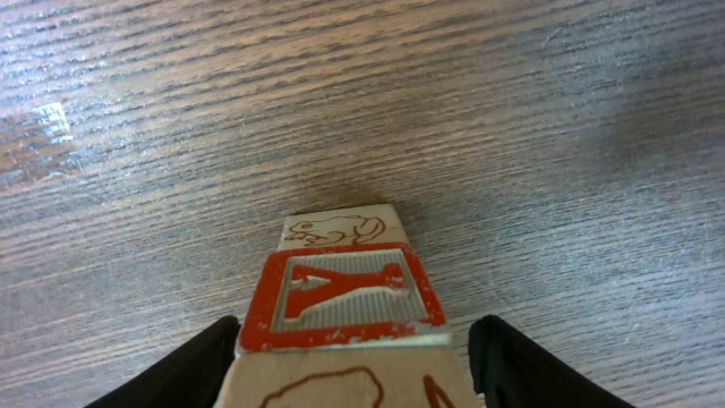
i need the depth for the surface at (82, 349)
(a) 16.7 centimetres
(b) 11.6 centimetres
b
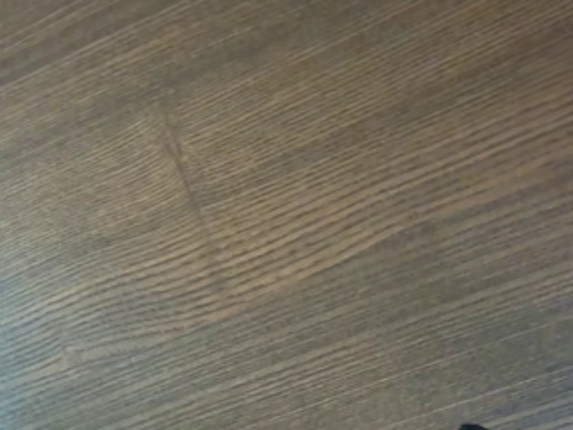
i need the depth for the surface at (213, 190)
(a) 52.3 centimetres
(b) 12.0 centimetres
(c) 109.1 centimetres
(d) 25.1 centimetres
d
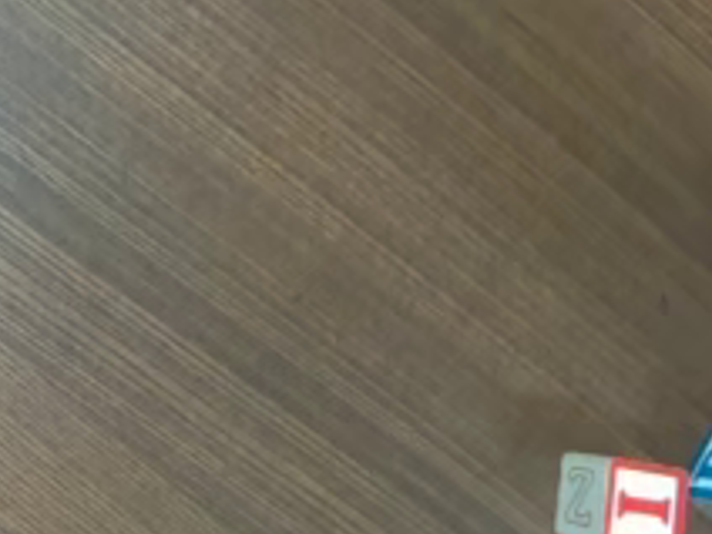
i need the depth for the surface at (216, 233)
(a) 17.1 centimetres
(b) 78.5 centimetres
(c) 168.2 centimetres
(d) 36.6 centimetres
d
